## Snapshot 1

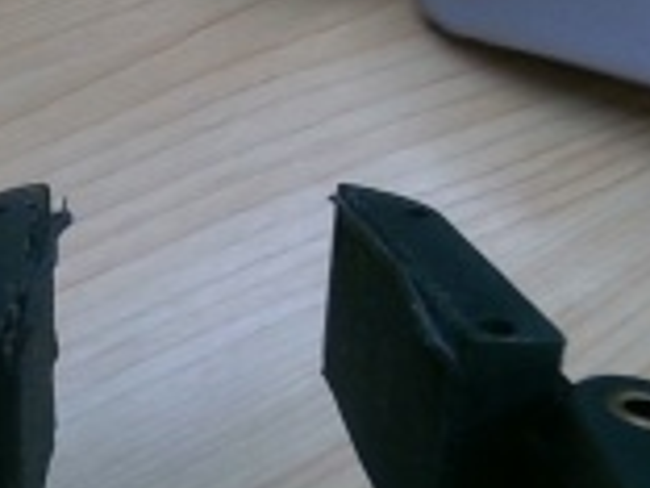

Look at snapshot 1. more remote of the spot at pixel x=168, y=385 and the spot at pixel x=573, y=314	The spot at pixel x=573, y=314.
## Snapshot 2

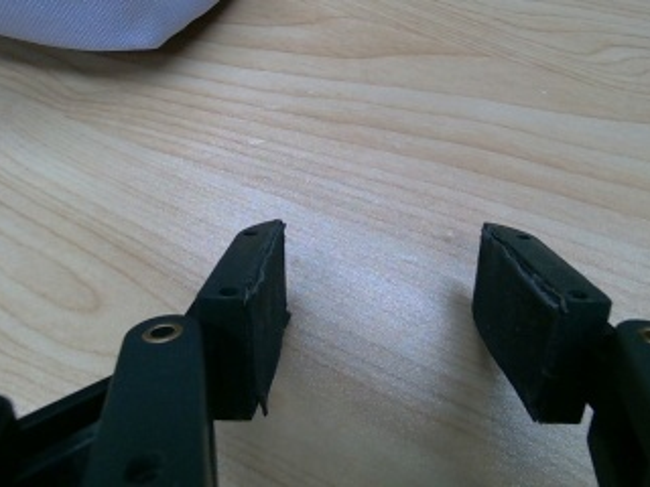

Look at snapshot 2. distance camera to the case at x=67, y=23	0.13 m.
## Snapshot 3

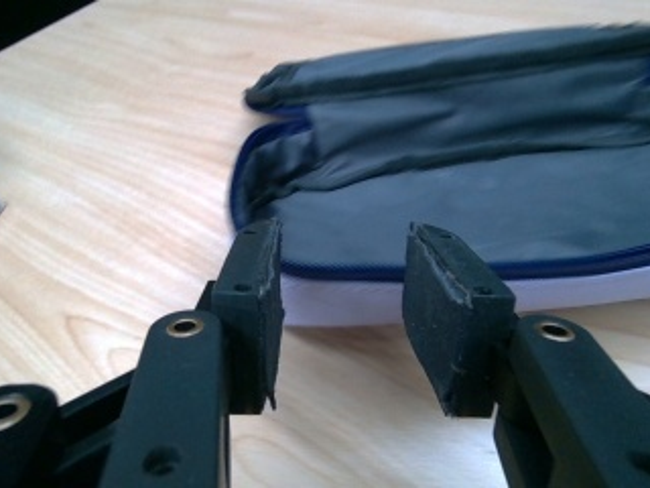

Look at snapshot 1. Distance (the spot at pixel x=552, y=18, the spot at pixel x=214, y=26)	0.07 m.
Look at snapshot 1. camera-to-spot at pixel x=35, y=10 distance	0.20 m.
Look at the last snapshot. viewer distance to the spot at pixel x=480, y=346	0.07 m.
